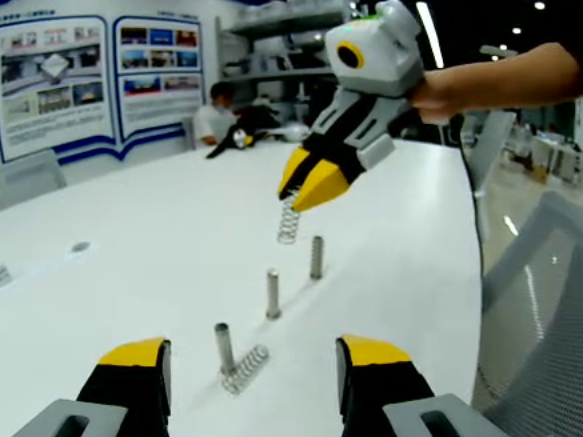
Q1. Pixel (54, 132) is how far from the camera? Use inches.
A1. 56 inches.

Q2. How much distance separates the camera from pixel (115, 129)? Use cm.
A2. 187 centimetres.

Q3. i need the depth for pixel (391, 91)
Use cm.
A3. 21 centimetres.

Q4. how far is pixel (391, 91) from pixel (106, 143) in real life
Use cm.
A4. 228 centimetres.

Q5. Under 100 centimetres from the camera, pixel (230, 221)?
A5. Yes.

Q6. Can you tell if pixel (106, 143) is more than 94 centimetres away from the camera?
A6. Yes.

